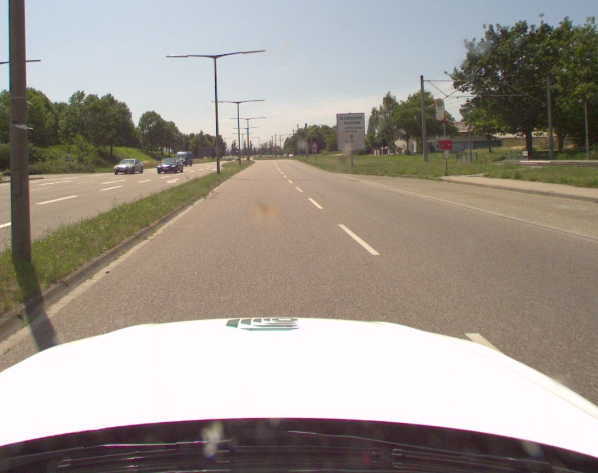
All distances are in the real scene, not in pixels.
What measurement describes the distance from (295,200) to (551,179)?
968 centimetres

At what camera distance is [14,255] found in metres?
5.32

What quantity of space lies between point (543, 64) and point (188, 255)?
42925 mm

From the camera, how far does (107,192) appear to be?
741 inches

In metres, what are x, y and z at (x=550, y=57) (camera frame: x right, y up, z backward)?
(22.43, 16.01, -39.58)

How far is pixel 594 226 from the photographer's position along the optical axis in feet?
30.3

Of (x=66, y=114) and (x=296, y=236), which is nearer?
(x=296, y=236)

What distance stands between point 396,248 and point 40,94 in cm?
7668

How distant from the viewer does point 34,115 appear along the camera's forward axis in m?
54.1

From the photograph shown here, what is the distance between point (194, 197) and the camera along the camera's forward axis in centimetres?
1535

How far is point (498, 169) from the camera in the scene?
25098mm

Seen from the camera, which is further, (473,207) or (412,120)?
(412,120)

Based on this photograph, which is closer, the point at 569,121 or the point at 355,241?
the point at 355,241

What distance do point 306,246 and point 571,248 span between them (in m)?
4.15

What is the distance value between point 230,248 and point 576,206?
30.8ft

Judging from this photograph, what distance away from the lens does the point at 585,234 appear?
28.7 feet

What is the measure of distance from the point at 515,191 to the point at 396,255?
11.1 meters

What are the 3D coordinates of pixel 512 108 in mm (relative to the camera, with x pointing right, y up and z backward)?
(20780, 12600, -43864)

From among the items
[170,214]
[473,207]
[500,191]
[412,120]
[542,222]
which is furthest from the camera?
[412,120]

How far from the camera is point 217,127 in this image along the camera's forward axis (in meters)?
30.6

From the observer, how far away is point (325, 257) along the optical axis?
22.2ft

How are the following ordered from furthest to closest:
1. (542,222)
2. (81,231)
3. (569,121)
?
(569,121) > (542,222) > (81,231)

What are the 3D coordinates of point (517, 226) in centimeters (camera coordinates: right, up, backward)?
(442, 27, -966)
